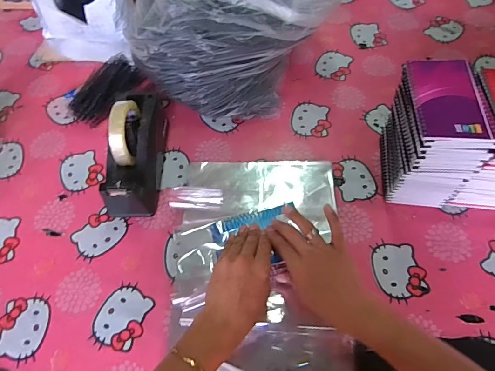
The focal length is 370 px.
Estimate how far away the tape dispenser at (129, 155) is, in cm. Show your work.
Edge pixels: (142, 93), (126, 219)
True span ~ 21.3 cm
Span in pixels = sqrt((142 - 126)**2 + (219 - 93)**2) = 127 px
Depth = focal length * true span / span in pixels = 370 * 21.3 / 127 = 62.1 cm
